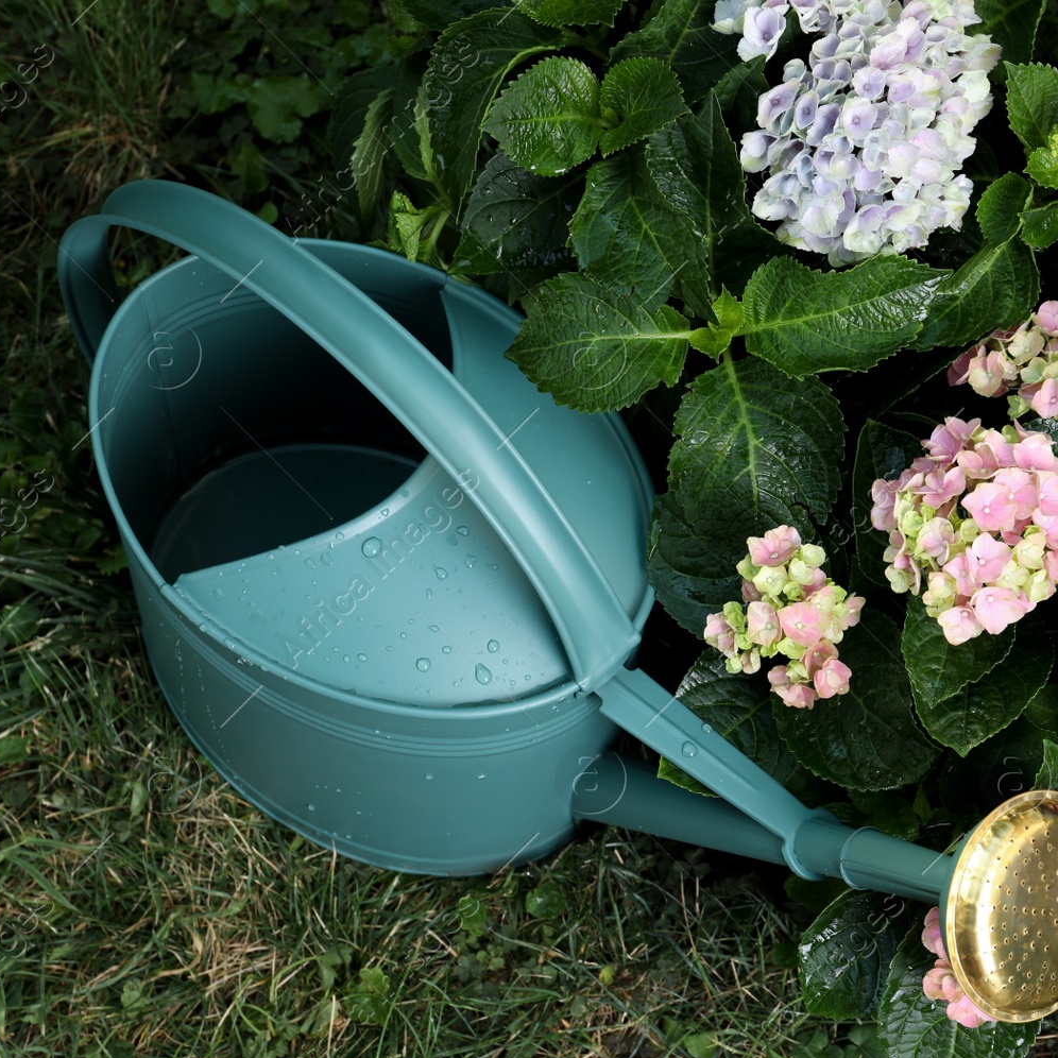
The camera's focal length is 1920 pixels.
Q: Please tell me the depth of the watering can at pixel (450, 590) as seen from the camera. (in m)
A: 0.890 m
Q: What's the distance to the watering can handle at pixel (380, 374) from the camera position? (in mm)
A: 787 mm
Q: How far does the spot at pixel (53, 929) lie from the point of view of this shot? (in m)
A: 1.096 m
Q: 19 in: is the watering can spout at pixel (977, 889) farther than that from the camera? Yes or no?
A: Yes
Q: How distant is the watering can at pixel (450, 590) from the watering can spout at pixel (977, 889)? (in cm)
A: 28.2 cm
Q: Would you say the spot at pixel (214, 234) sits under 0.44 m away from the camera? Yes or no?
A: No
